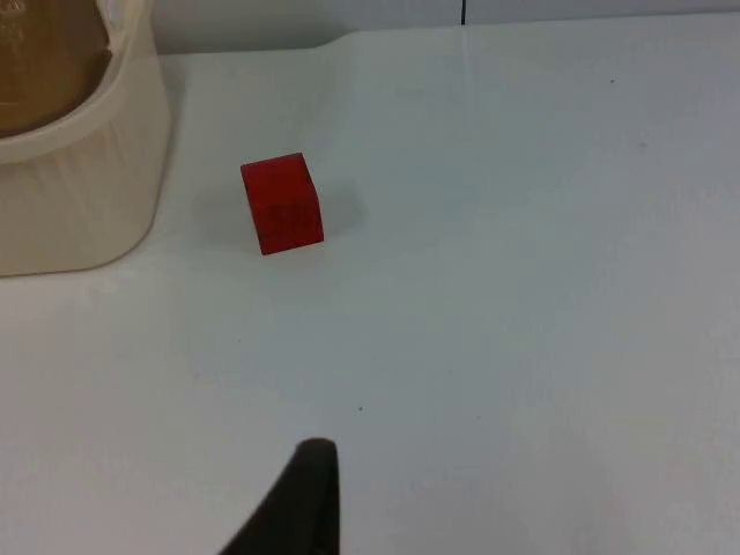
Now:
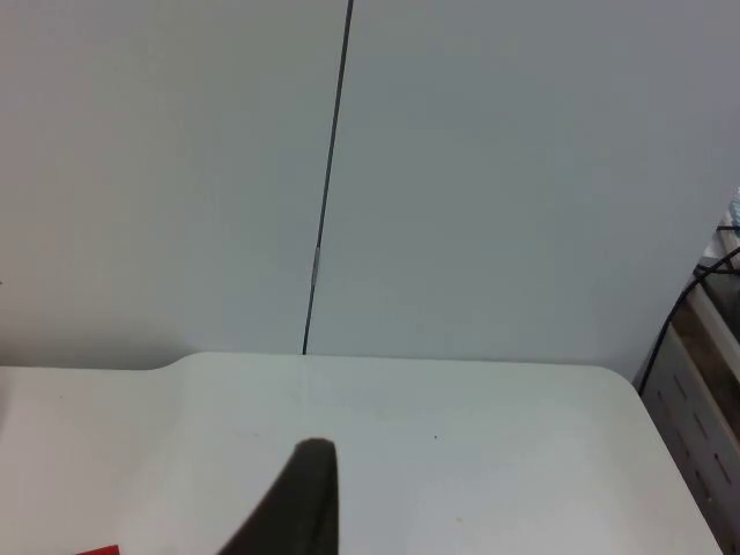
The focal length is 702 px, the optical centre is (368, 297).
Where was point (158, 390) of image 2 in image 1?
[319, 63]
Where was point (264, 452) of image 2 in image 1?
[428, 104]
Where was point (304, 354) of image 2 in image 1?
[463, 24]
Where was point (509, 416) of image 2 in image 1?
[696, 59]
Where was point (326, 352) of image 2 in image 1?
[485, 20]
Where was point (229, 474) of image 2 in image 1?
[395, 122]
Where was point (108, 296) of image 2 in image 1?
out of view
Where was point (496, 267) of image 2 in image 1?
out of view
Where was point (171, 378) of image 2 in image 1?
[330, 53]
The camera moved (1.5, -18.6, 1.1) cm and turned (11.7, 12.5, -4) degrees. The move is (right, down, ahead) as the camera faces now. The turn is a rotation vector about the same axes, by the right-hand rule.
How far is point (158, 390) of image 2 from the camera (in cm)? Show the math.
Match in image 1: (319, 63)
Lens distortion: small
Without the rotation = (319, 63) rotated by (-11.7, -12.5, 4) degrees = (178, 201)
Disparity in y = 201 - 390 = -189 px
Pixels from centre = 201 - 297 = -96 px
Depth = (focal length * move down - pixels from centre * move ahead) / disparity = (702 * (-18.6) - (-96) * 1.1) / (-189) = (-13057.2 - (-105.6)) / (-189) = -12951.6 / (-189) = 68.5 cm
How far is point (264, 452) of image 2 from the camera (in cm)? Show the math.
Match in image 1: (428, 104)
Lens distortion: small
Without the rotation = (428, 104) rotated by (-11.7, -12.5, 4) degrees = (282, 251)
Disparity in y = 251 - 452 = -201 px
Pixels from centre = 251 - 297 = -46 px
Depth = (focal length * move down - pixels from centre * move ahead) / disparity = (702 * (-18.6) - (-46) * 1.1) / (-201) = (-13057.2 - (-50.6)) / (-201) = -13006.6 / (-201) = 64.7 cm
